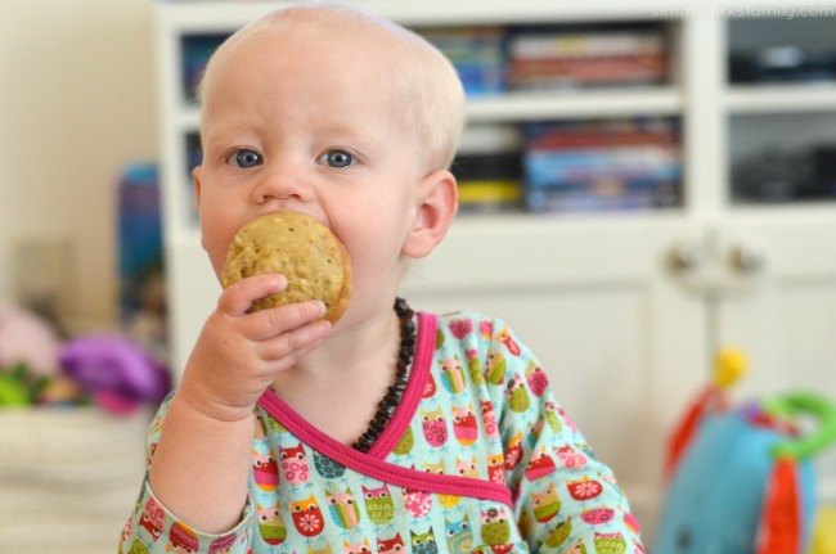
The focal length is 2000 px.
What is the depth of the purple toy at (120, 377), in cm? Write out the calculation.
Edge pixels: (78, 337), (154, 405)
Actual span ~ 10.2 cm
Span in pixels = sqrt((154 - 78)**2 + (405 - 337)**2) = 102 px
Depth = focal length * actual span / span in pixels = 2000 * 10.2 / 102 = 200.0 cm
